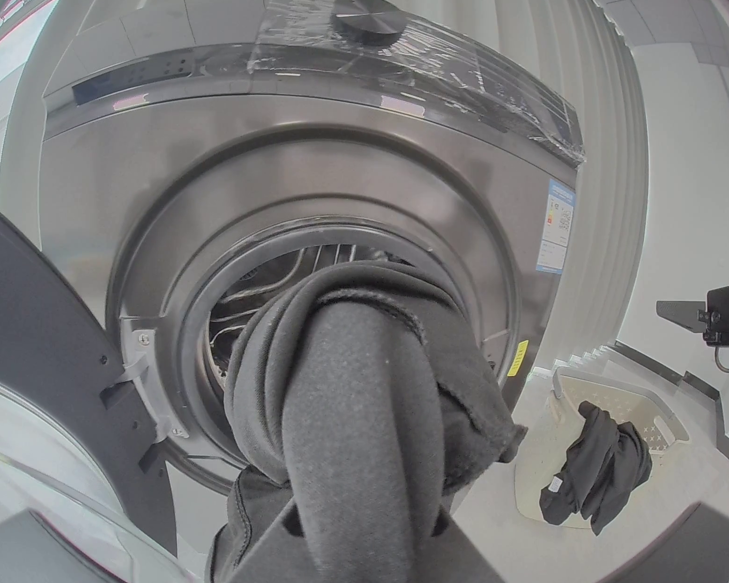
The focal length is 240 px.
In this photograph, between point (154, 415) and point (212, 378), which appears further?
point (212, 378)

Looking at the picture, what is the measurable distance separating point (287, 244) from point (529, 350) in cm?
32.9

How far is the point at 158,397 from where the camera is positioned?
18.0 cm

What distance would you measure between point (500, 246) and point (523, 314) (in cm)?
10.0

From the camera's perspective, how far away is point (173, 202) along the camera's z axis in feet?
0.492

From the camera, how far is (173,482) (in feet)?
0.665

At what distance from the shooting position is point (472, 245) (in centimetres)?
23.0

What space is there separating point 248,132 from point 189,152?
4.6 cm

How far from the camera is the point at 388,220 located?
203mm

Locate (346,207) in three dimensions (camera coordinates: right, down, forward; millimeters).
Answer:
(-14, -67, 192)

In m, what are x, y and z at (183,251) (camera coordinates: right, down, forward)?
(-0.141, -0.035, 0.164)

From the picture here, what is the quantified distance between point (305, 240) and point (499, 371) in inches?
11.48

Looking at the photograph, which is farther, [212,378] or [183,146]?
[212,378]

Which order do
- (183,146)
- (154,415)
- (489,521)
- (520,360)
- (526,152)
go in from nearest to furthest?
(183,146), (154,415), (526,152), (520,360), (489,521)

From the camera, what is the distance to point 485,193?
0.211 metres

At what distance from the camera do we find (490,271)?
244 mm

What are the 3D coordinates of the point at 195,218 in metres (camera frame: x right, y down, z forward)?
(-0.128, -0.058, 0.160)

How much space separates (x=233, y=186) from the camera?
6.39 inches

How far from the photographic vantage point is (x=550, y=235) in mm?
249

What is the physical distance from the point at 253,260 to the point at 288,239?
32 millimetres

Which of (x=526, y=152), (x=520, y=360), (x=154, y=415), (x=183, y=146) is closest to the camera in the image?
(x=183, y=146)

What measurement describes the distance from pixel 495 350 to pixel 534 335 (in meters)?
0.068

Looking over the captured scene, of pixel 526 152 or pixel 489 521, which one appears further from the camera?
pixel 489 521
